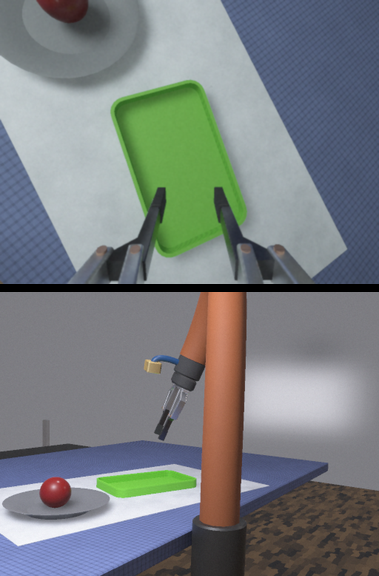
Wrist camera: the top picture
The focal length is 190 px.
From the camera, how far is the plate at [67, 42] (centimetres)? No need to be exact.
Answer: approximately 25 cm
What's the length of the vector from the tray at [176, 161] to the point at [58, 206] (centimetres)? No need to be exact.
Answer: approximately 16 cm
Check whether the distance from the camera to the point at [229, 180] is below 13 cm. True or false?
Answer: false
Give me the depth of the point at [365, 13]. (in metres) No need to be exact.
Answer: approximately 0.36 m
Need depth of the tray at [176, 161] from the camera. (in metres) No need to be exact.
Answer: approximately 0.26 m
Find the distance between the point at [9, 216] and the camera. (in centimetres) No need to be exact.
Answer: approximately 22 cm
